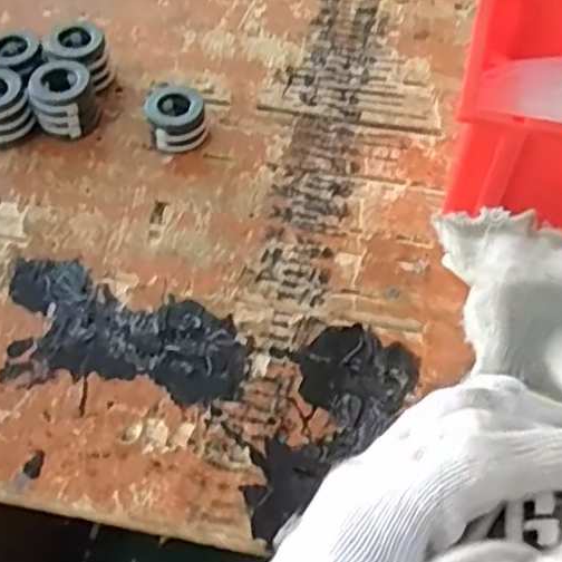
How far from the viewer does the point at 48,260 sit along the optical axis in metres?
0.500

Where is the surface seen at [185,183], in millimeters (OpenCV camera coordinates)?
(-74, -76, 542)

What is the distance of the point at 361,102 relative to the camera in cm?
59.3

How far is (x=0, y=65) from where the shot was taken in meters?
0.548

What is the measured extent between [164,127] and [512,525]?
15.26 inches

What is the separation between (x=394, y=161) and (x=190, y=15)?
255 millimetres

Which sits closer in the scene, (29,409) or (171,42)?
(29,409)

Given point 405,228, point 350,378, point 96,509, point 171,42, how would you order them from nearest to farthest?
point 96,509 → point 350,378 → point 405,228 → point 171,42

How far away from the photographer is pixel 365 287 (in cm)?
48.8

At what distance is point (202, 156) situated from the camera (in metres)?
0.558

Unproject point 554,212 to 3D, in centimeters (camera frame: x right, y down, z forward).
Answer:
(18.1, -4.5, 46.5)

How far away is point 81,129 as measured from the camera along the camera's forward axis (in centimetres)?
55.8

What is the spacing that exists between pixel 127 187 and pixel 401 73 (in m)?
0.262

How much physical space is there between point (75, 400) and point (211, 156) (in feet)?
0.728

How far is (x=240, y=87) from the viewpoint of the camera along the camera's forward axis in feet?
1.980

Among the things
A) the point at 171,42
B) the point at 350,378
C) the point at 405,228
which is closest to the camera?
the point at 350,378

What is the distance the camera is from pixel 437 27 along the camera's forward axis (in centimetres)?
65.0

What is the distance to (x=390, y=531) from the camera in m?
0.241

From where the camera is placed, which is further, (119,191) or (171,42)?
(171,42)

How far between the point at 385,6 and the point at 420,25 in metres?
0.043

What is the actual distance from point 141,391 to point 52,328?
7.9 centimetres

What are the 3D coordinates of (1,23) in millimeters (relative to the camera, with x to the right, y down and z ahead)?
(-259, -238, 644)

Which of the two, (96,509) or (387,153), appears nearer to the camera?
(96,509)
